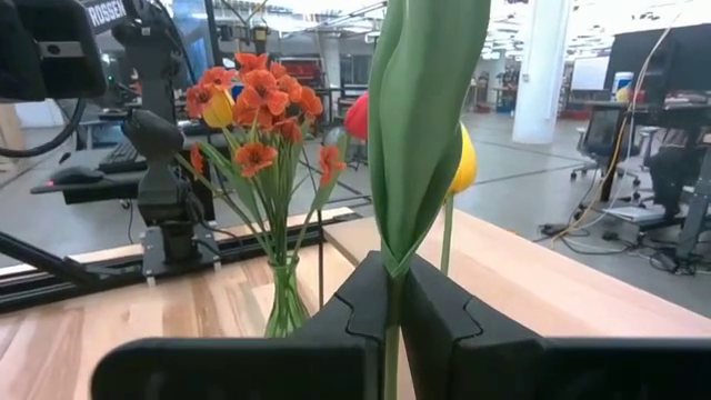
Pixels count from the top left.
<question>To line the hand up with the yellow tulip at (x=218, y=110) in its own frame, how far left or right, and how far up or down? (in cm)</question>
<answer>12.8 centimetres left, 2.1 centimetres up</answer>
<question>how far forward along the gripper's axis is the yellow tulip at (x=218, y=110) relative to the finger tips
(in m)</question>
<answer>0.215 metres</answer>
